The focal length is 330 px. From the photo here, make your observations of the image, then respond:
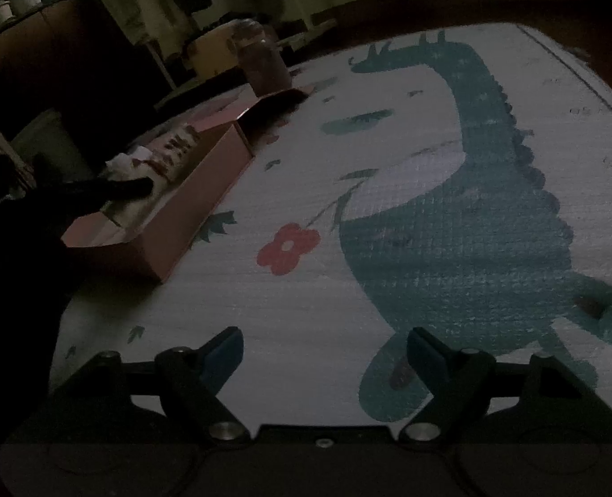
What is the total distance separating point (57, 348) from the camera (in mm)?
362

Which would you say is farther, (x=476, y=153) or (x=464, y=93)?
(x=464, y=93)

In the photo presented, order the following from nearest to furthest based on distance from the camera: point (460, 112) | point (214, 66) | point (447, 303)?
point (447, 303)
point (460, 112)
point (214, 66)

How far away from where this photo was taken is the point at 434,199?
256 millimetres

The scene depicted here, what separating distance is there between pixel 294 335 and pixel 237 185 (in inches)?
10.31

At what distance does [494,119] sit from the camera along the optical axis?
0.298 metres

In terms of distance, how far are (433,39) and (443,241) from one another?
628 millimetres

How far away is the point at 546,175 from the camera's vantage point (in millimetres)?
217

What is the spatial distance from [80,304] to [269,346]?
0.371 meters

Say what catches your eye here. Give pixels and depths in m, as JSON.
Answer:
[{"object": "pink box", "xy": [189, 191], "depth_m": 0.363}]

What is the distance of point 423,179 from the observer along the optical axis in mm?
278

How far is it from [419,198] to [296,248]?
0.372 feet

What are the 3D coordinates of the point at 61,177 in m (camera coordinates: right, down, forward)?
(-0.915, -0.269, 0.971)

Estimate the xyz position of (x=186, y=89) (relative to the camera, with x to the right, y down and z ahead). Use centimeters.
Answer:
(-50.5, -66.0, 120.9)

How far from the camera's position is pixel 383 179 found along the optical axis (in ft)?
0.992

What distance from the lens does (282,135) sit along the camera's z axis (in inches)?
19.12

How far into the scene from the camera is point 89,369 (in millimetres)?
68

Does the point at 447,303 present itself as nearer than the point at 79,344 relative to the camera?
Yes
